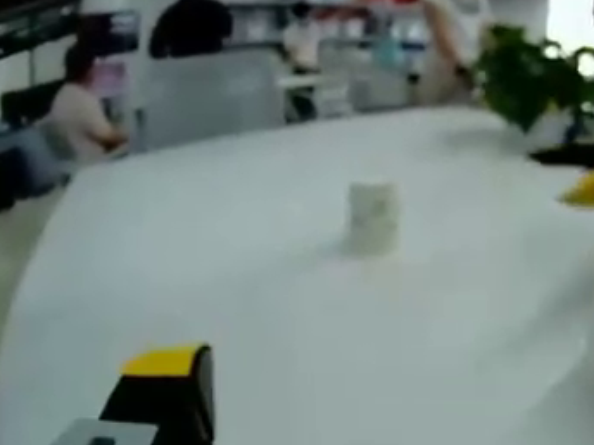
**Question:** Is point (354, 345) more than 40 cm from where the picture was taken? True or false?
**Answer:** false

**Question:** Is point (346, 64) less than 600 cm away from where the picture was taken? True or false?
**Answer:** true

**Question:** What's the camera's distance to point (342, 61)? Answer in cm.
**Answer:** 281.0 cm, roughly.

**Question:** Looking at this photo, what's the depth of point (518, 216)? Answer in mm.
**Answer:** Somewhere near 442 mm.

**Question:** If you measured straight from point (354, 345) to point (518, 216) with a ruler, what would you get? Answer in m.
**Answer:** I get 0.321 m.

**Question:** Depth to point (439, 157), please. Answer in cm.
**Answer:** The depth is 72.0 cm.

